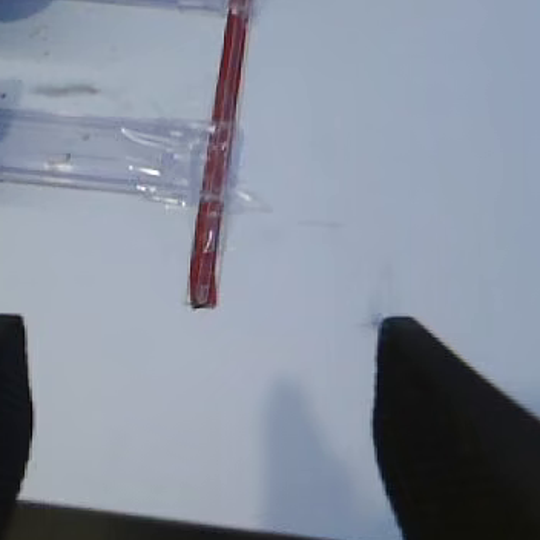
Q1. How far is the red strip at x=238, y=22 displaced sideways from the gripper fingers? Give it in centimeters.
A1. Right by 1.9 centimeters

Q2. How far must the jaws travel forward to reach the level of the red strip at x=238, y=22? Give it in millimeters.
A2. Roughly 269 millimeters

